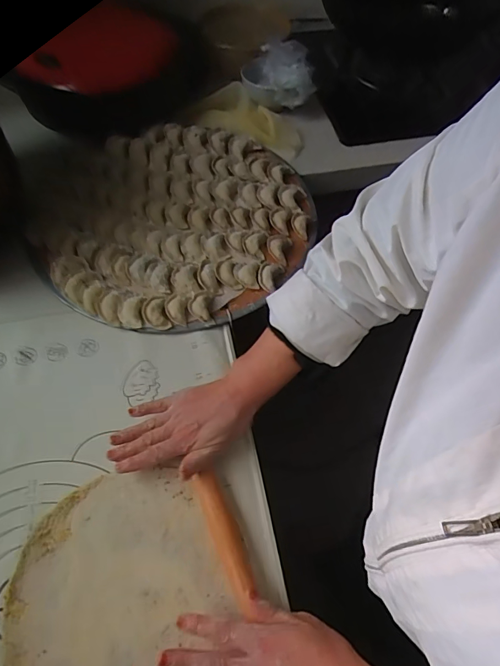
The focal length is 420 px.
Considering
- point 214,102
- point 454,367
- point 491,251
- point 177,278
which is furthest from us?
point 214,102

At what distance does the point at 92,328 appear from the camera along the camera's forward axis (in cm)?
56.1

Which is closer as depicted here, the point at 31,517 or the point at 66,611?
the point at 66,611

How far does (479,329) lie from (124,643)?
40.7 cm

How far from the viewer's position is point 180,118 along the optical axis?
802 millimetres

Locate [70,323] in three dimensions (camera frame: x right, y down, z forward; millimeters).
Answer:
(-242, -13, 564)

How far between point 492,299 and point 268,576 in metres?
0.345

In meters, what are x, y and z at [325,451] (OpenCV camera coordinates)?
(0.145, 0.228, 0.805)

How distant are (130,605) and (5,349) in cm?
34.0

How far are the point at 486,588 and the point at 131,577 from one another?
0.336 meters

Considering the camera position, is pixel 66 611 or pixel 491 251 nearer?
pixel 491 251

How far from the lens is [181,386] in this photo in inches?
21.11

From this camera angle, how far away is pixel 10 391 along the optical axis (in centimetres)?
51.0

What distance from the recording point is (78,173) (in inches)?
26.68

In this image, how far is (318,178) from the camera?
74.8 cm

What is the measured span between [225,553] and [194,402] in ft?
0.512

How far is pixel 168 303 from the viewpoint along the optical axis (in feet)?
1.856

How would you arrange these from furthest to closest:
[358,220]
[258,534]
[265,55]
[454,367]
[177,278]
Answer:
[265,55], [177,278], [258,534], [358,220], [454,367]

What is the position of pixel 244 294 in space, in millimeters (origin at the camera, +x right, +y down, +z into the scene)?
(-7, -54, 592)

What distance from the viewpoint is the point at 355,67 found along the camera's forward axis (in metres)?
0.831

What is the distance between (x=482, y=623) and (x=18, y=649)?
0.396 m

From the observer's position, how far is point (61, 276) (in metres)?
0.579
